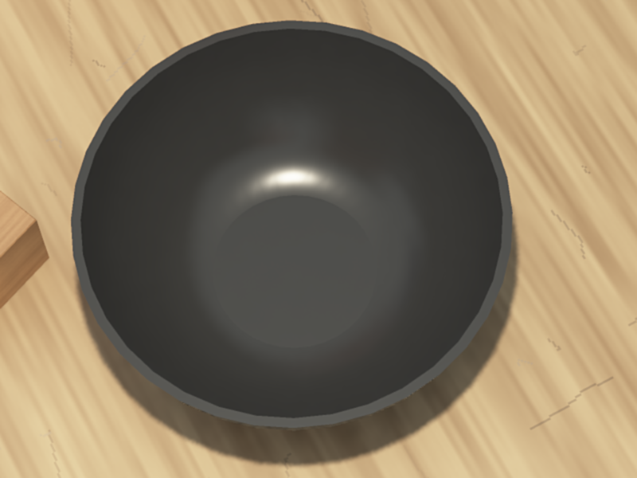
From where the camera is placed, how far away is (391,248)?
2.302 ft

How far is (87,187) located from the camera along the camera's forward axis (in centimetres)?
66.5

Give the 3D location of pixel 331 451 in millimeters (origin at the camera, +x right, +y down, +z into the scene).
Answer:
(4, 67, 681)

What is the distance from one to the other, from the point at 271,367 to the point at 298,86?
92 mm

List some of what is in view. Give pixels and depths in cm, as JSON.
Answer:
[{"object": "bowl", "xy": [291, 225], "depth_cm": 70.6}]

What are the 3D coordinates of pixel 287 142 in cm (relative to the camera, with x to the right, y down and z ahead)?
(-1.0, -3.2, 71.0)

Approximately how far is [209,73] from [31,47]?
3.10 inches

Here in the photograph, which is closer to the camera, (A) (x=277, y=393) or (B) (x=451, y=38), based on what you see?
(A) (x=277, y=393)

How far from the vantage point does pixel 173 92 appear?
688mm

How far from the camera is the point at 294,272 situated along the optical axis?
70.0cm

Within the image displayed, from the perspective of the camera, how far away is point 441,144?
0.689 metres

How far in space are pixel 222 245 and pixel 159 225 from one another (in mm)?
22

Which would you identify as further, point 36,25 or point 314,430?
point 36,25

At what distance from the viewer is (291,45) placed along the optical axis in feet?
2.261

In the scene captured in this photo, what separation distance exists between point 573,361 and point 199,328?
0.394 feet

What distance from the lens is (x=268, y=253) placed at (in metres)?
0.702

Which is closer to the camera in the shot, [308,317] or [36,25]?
[308,317]

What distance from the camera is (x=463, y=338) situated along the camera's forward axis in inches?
25.31
